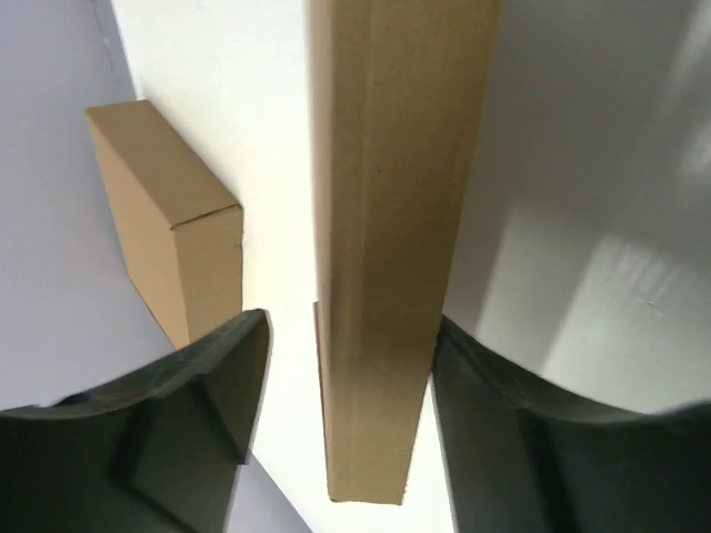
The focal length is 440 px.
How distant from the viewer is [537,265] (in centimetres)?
18.0

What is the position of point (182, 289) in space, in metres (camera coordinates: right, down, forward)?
(-0.164, 0.017, 0.401)

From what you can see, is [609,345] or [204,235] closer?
[609,345]

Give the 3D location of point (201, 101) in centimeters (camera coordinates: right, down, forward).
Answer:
(-13.0, -13.9, 35.5)

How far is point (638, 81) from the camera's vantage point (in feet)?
0.42

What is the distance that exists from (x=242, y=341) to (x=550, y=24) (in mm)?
138

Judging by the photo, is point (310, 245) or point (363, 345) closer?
point (363, 345)

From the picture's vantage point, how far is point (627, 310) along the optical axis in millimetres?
159

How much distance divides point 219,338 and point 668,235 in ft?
0.46

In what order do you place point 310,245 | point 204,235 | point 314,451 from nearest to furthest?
point 310,245 → point 204,235 → point 314,451

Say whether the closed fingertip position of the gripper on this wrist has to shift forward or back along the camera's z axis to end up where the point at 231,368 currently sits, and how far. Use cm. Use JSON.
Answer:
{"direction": "back", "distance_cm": 4.2}

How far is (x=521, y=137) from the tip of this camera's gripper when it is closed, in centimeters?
9.4

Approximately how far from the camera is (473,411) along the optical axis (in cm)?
8.5

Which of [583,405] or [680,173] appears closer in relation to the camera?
[583,405]

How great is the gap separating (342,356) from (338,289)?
0.02m

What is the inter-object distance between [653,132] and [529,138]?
4.1cm

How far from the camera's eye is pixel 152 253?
0.43m

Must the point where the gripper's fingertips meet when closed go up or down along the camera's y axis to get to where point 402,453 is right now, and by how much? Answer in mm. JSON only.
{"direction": "down", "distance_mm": 48}

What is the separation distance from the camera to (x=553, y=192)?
16.2cm

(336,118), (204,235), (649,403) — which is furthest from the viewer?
(204,235)

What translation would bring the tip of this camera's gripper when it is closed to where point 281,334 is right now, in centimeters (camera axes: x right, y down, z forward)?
(-7.4, 4.7, 28.3)

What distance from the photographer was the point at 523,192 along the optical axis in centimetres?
17.1

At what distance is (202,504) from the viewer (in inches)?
3.56

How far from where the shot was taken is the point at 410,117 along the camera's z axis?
0.278 feet

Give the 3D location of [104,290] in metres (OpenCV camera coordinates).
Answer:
(-0.354, 0.027, 0.598)

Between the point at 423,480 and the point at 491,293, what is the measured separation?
196 mm

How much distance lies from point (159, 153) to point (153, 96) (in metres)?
0.08
